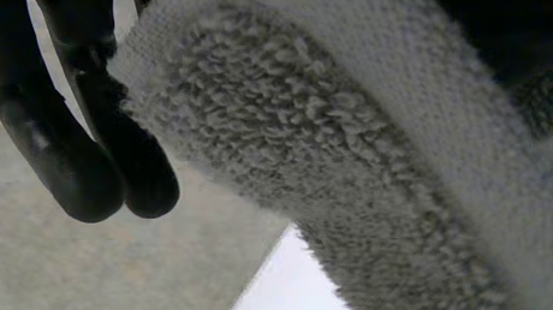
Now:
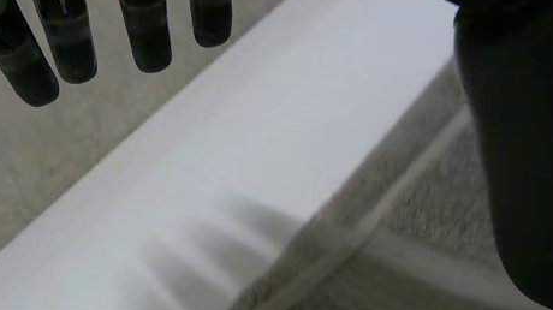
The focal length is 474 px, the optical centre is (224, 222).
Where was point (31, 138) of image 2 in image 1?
[198, 277]
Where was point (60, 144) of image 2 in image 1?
[219, 275]
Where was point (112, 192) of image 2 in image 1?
out of view
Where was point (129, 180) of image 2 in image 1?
[294, 306]
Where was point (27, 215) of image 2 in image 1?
out of view
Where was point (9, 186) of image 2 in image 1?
out of view
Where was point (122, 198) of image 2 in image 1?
out of view
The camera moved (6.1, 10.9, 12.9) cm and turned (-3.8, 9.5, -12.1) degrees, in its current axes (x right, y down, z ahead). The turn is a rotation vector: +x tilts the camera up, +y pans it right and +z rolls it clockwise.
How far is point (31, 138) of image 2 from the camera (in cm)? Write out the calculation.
In image 1: (198, 277)
Lens distortion: small
Without the rotation = (198, 277) rotated by (3.8, -9.5, 12.1) degrees = (111, 231)
Disparity in y = 231 - 138 = 93 px
Pixels from centre = 231 - 222 = 9 px
Depth = (focal length × move down - pixels from centre × move ahead) / disparity = (474 × 10.9 - 9 × 12.9) / 93 = (5166.6 - 116.1) / 93 = 5050.5 / 93 = 54.3 cm
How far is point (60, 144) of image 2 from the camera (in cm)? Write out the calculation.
In image 1: (219, 275)
Lens distortion: small
Without the rotation = (219, 275) rotated by (3.8, -9.5, 12.1) degrees = (132, 234)
Disparity in y = 234 - 144 = 90 px
Pixels from centre = 234 - 222 = 12 px
Depth = (focal length × move down - pixels from centre × move ahead) / disparity = (474 × 10.9 - 12 × 12.9) / 90 = (5166.6 - 154.8) / 90 = 5011.8 / 90 = 55.7 cm
